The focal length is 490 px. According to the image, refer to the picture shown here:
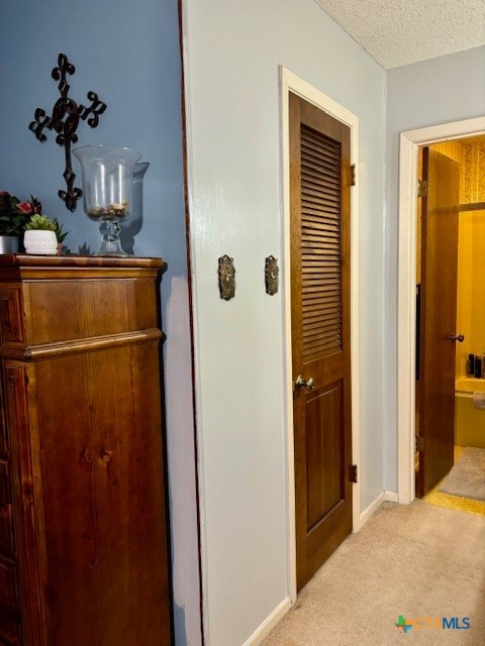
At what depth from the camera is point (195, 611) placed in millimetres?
1558

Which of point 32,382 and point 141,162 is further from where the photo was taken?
point 141,162

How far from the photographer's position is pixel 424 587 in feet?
6.91

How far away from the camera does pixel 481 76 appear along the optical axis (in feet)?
8.08

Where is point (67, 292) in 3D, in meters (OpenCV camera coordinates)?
(-0.45, -0.08, 1.26)

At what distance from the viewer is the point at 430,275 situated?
9.47ft

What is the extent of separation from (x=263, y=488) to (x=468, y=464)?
2.25m

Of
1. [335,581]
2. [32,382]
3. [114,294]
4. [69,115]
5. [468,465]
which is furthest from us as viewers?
[468,465]

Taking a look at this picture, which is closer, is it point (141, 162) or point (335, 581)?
point (141, 162)

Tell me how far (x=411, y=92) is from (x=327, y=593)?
2.55 m

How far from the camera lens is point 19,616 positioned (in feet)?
4.16

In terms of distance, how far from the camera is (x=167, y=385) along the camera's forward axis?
157cm

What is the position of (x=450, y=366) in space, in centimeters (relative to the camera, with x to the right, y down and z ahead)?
(140, 30, 327)

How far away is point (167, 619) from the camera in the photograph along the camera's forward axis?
1581 millimetres

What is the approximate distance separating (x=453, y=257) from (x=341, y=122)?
1452 mm

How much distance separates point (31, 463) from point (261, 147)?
1.25 meters

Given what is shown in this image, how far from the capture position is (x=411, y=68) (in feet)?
8.69

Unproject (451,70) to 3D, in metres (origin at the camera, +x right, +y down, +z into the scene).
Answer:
(1.09, -1.32, 2.54)

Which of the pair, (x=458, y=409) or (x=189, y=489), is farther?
(x=458, y=409)

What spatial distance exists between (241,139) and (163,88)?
305 mm

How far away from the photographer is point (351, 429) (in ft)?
8.16

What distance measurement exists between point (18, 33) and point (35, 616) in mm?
1988

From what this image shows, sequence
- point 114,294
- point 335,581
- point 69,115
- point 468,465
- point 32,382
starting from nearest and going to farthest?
point 32,382 → point 114,294 → point 69,115 → point 335,581 → point 468,465
